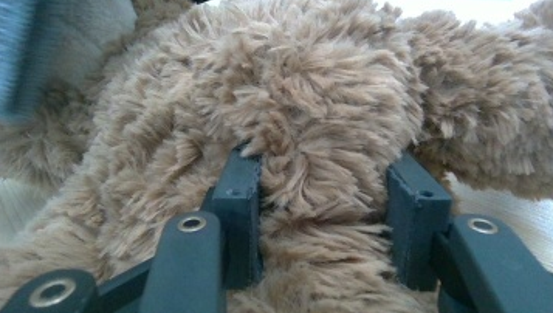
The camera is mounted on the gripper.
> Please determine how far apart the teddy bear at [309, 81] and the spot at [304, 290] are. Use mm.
49 mm
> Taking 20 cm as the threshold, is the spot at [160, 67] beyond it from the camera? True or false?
False
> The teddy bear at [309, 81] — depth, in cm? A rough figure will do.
8 cm
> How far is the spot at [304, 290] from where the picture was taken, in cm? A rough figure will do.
7 cm
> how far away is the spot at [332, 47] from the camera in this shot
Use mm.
86 mm
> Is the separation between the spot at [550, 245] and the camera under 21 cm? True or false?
True
